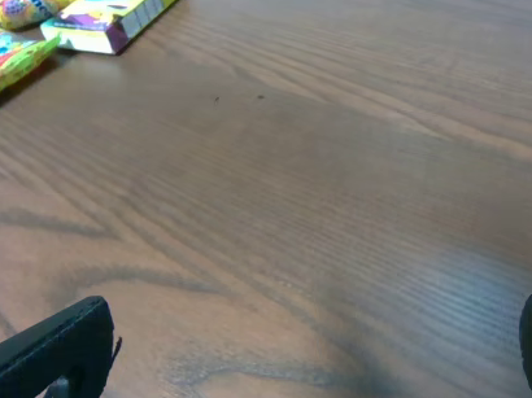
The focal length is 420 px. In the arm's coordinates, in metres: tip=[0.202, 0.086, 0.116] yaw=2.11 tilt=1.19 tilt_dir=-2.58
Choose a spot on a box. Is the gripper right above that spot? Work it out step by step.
Box: at (104, 20)
Where the gripper would land: below the image
Gap right in the image ≈ -0.207 m
Gap up in the image ≈ 0.347 m
Image right, in the arm's axes = (cos(yaw), sin(yaw)) = (cos(2.11), sin(2.11)) = (-0.513, 0.858)
Image up, in the arm's axes = (-sin(yaw), cos(yaw)) = (-0.858, -0.513)
Move = gap right · image right + gap up · image up = -0.207 · (-0.513, 0.858) + 0.347 · (-0.858, -0.513) = (-0.192, -0.356) m
Target = tip + move = (0.202, 0.086) + (-0.192, -0.356) = (0.010, -0.270) m
Length of the move = √((-0.192)² + (-0.356)²) = 0.404 m
Lined up (within 0.02 m)? 0.404 ≥ 0.02, so no
